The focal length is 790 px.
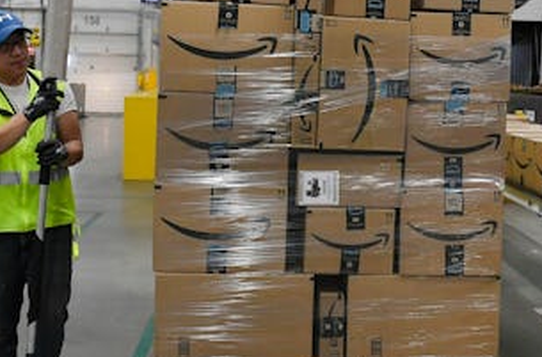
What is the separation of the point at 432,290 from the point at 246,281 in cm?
75

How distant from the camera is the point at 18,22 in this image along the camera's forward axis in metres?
3.17

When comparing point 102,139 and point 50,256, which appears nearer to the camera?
point 50,256

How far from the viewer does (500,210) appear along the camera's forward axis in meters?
3.21

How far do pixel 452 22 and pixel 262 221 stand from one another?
3.78ft

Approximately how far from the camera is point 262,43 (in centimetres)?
311

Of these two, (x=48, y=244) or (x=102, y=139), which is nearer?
(x=48, y=244)

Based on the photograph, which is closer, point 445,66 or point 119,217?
point 445,66

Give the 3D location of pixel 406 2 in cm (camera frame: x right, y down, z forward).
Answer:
(55, -72, 315)

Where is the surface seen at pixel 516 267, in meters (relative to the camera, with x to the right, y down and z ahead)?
(2.03, 0.73, 6.51)

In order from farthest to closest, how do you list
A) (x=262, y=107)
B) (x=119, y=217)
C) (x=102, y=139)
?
(x=102, y=139) → (x=119, y=217) → (x=262, y=107)

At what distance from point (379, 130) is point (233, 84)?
2.00 ft

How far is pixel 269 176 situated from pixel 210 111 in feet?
1.14

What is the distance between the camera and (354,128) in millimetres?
3132

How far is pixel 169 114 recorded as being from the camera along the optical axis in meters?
3.12

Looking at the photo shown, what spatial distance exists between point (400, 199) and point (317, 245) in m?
0.38

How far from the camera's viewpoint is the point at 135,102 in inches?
391

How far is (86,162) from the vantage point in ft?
39.2

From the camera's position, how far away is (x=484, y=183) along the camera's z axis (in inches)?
126

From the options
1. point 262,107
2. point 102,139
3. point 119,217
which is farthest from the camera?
point 102,139

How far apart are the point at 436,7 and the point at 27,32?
1696 mm

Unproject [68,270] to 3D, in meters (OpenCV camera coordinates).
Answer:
(-0.84, 0.38, 3.40)

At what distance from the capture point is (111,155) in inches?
502
